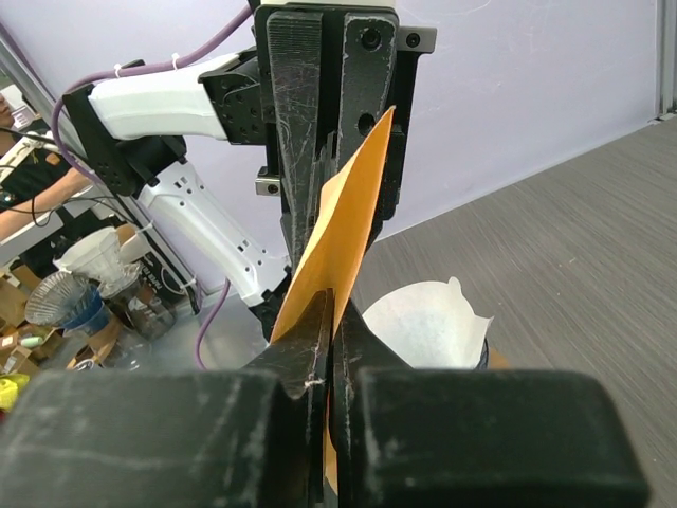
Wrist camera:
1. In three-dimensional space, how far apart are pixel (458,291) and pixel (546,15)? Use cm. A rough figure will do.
65 cm
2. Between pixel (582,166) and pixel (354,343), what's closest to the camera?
pixel (354,343)
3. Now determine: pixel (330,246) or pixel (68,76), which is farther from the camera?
pixel (68,76)
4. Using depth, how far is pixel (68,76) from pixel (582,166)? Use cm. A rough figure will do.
87 cm
